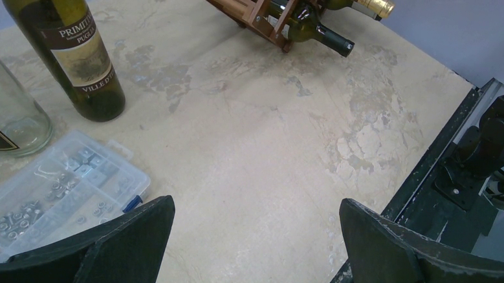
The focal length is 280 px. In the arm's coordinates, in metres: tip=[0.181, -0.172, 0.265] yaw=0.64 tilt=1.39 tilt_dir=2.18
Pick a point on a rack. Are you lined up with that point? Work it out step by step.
Rack: pixel (248, 13)
Going straight down, the gripper lands at: (234, 275)
Gap right in the image ≈ -0.008 m, after correcting for the viewing angle (in raw pixels, the point is right of the landing spot)
Gap up in the image ≈ 0.312 m
Image right, in the arm's axes = (cos(yaw), sin(yaw)) = (cos(0.64), sin(0.64)) = (0.802, 0.597)
Image up, in the arm's axes = (-sin(yaw), cos(yaw)) = (-0.597, 0.802)
Move = gap right · image right + gap up · image up = -0.008 · (0.802, 0.597) + 0.312 · (-0.597, 0.802) = (-0.193, 0.245) m
Goal = tip + move = (0.181, -0.172) + (-0.193, 0.245) = (-0.012, 0.073) m
Length of the move = √((-0.193)² + 0.245²) = 0.312 m
Lined up (within 0.02 m)? 0.312 ≥ 0.02, so no
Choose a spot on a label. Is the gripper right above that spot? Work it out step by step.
Label: pixel (73, 41)
Going straight down, the gripper lands at: (234, 275)
Gap right in the image ≈ -0.207 m
Gap up in the image ≈ 0.223 m
Image right, in the arm's axes = (cos(yaw), sin(yaw)) = (cos(0.64), sin(0.64)) = (0.802, 0.597)
Image up, in the arm's axes = (-sin(yaw), cos(yaw)) = (-0.597, 0.802)
Move = gap right · image right + gap up · image up = -0.207 · (0.802, 0.597) + 0.223 · (-0.597, 0.802) = (-0.299, 0.055) m
Goal = tip + move = (0.181, -0.172) + (-0.299, 0.055) = (-0.118, -0.117) m
Length of the move = √((-0.299)² + 0.055²) = 0.304 m
Lined up (within 0.02 m)? 0.304 ≥ 0.02, so no
